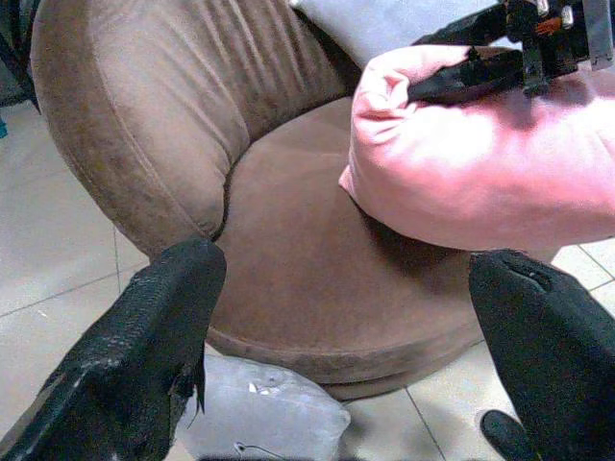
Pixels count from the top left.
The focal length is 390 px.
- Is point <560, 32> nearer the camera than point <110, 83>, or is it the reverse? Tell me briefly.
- Should be point <560, 32>.
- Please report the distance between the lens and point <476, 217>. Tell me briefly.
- About 31.7 centimeters from the camera.
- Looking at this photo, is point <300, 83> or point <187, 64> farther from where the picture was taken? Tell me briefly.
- That's point <300, 83>.
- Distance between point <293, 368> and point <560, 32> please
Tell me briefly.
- roughly 46.8 centimeters
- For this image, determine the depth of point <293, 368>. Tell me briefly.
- Somewhere near 53.9 centimeters.
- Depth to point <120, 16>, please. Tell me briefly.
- Close to 52.2 centimeters.
